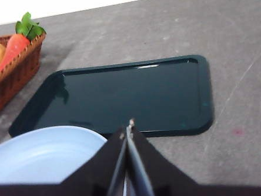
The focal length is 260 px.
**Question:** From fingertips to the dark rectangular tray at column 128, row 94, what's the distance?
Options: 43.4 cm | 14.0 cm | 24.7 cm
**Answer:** 24.7 cm

